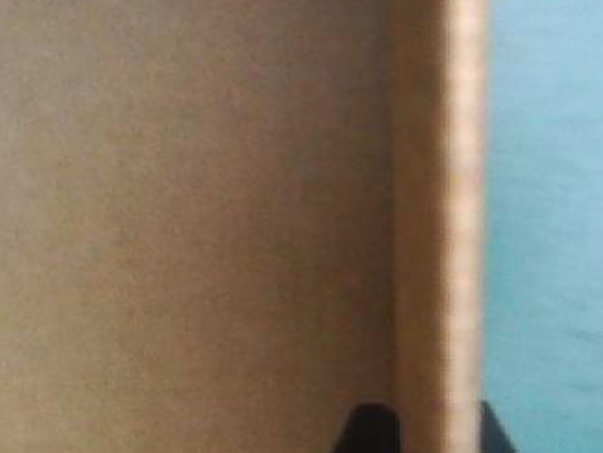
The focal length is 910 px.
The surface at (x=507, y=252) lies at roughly 0.200m from the camera.
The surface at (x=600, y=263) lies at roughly 0.200m from the camera.
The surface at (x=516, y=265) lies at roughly 0.200m from the camera.
